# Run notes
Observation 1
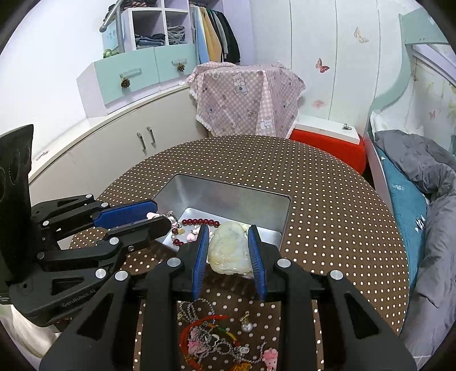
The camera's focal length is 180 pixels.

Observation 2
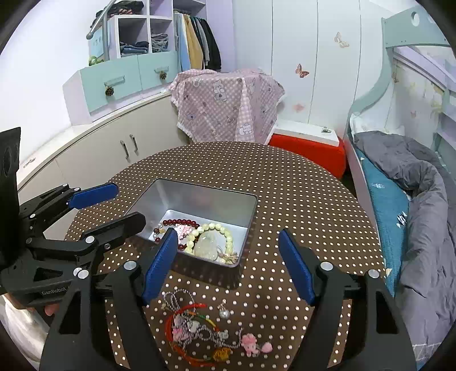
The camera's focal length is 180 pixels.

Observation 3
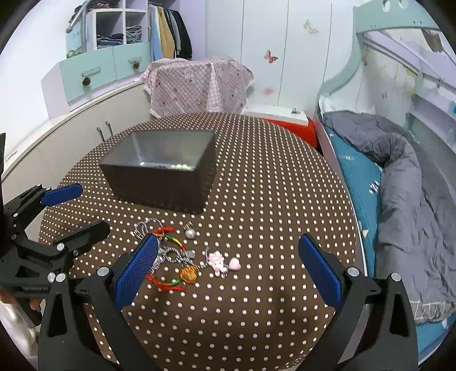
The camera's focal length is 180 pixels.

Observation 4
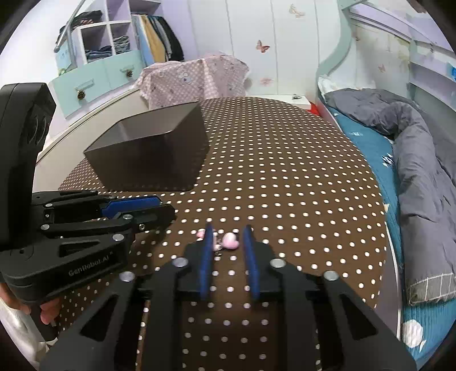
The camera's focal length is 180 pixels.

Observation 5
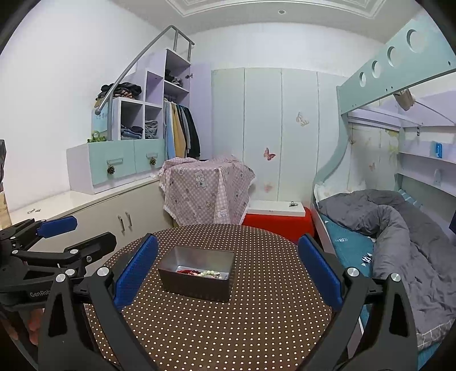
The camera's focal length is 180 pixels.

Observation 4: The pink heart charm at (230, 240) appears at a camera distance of 12.2 centimetres.
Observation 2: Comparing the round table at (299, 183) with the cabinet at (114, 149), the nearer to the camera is the round table.
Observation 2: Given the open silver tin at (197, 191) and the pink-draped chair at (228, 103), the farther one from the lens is the pink-draped chair.
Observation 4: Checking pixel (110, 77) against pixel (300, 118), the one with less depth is pixel (300, 118).
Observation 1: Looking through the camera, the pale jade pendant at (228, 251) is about 11.4 centimetres away.
